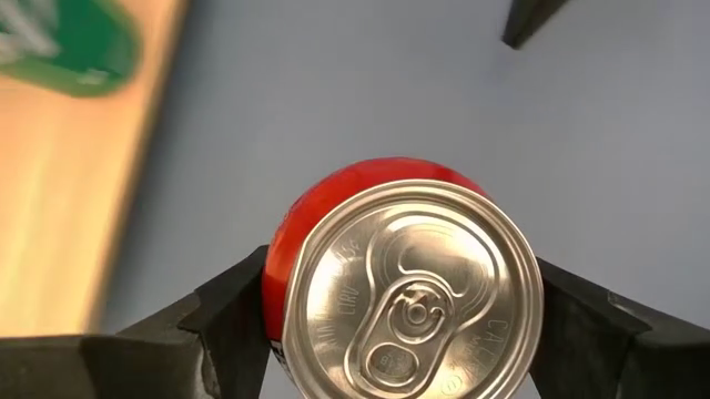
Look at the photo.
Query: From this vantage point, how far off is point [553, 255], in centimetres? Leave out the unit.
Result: 28.7
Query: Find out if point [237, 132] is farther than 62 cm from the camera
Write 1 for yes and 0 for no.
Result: 0
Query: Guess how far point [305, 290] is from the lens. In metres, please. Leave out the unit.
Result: 0.076
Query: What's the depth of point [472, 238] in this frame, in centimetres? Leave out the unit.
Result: 8.0
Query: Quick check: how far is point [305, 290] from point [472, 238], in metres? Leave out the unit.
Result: 0.038
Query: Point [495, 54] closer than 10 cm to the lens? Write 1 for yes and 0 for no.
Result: 0
